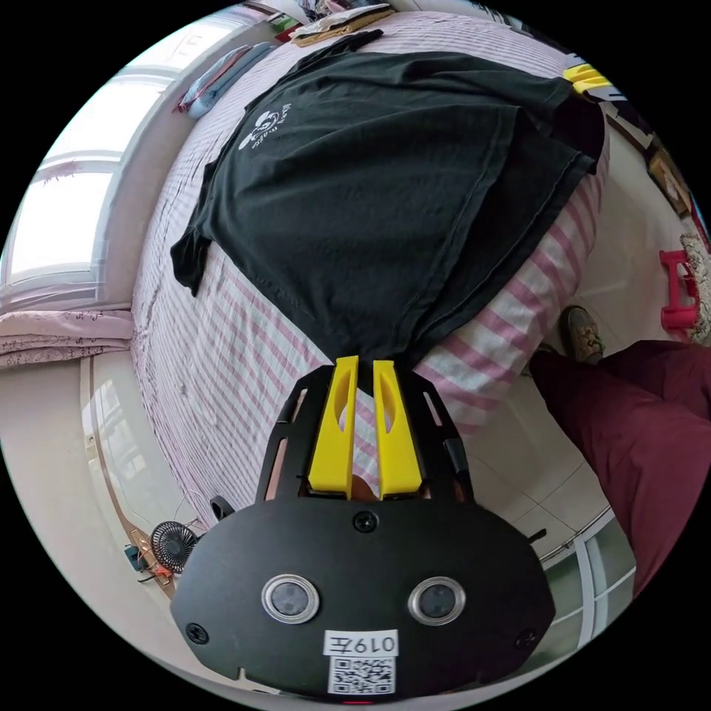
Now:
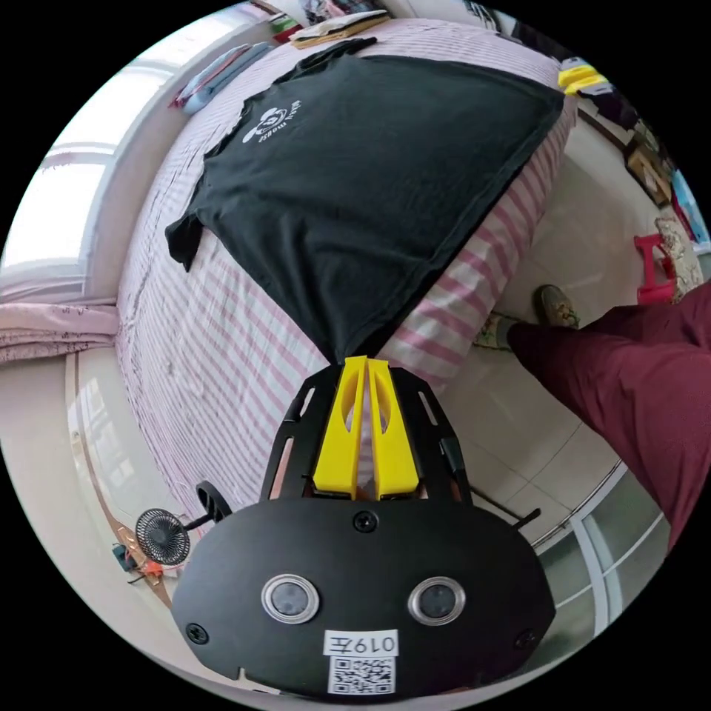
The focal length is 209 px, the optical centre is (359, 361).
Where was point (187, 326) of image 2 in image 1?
[197, 354]
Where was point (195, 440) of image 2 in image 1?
[210, 460]
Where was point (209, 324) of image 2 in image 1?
[219, 359]
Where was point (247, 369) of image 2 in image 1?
[259, 414]
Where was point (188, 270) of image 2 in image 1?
[195, 296]
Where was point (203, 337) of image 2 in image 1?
[213, 370]
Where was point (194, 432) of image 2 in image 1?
[209, 454]
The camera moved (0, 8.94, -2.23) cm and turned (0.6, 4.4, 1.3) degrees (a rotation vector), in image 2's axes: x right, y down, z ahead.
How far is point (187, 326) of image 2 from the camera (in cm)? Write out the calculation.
Match in image 1: (197, 354)
Lens distortion: too large to triangulate
Depth by eye ≈ 44.0 cm
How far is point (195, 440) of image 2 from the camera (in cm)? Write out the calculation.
Match in image 1: (210, 460)
Lens distortion: too large to triangulate
Depth by eye ≈ 50.1 cm
